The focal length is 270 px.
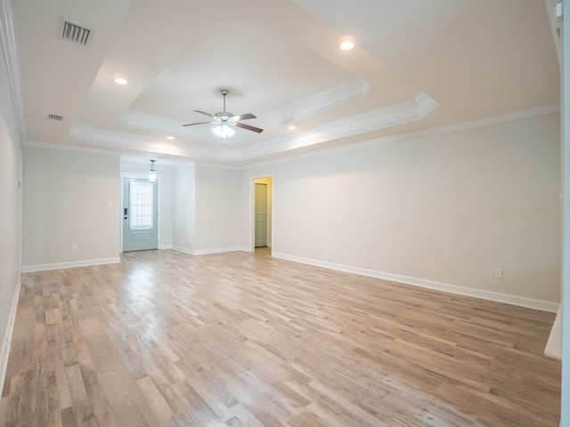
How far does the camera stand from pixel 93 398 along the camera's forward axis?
5.92 ft

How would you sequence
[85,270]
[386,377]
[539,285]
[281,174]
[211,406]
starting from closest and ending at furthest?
1. [211,406]
2. [386,377]
3. [539,285]
4. [85,270]
5. [281,174]

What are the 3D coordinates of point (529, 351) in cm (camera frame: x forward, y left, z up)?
(244, -218, -124)

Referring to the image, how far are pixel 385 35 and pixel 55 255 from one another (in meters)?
6.89

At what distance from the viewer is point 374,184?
512cm

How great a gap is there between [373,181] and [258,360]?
3.89 metres

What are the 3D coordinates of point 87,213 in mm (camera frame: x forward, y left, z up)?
(6008, 4340, 10)

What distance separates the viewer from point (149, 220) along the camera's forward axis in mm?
8383

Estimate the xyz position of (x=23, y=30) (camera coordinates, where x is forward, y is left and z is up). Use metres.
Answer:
(2.01, 1.93, 1.35)

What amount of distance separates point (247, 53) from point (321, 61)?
86 centimetres

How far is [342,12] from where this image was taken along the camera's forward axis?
6.07ft

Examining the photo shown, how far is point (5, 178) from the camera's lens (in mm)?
2482

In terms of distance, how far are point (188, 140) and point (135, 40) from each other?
3942 mm

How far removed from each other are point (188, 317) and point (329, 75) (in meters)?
3.45

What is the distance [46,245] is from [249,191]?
187 inches

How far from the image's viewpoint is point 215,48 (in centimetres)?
294

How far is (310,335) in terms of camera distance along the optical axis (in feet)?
8.93

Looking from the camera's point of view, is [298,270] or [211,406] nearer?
[211,406]

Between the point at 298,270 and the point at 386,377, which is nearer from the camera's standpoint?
the point at 386,377

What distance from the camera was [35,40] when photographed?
2.13 m

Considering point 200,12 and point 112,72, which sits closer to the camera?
point 200,12

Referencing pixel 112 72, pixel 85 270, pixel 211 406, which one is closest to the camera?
pixel 211 406

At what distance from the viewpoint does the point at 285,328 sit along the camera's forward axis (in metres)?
2.89
